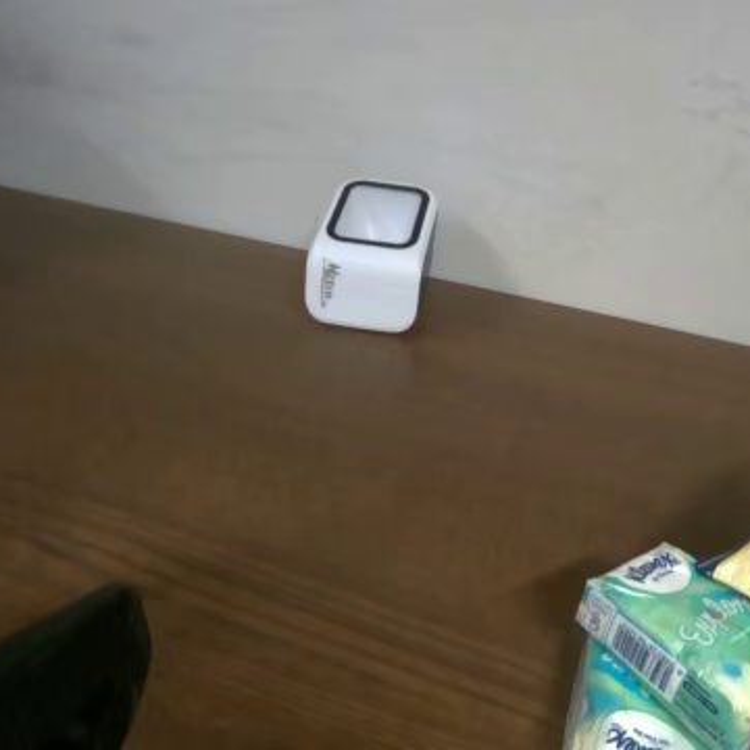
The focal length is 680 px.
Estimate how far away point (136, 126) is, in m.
0.681
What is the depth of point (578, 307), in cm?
63.7
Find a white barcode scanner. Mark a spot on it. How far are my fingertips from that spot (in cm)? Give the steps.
Where the fingertips would meet: at (473, 620), depth ≈ 9.5 cm
White barcode scanner: at (367, 263), depth ≈ 52.5 cm
Forward = object depth − fingertip depth = 52.5 − 9.5 = 43.0 cm
Right of the fingertips ≈ -8.3 cm
Down from the fingertips ≈ -11.9 cm
Straight-line distance = √(forward² + right² + down²) = √(43.0² + (-8.3)² + (-11.9)²) = 45.4 cm
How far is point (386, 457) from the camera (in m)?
0.404
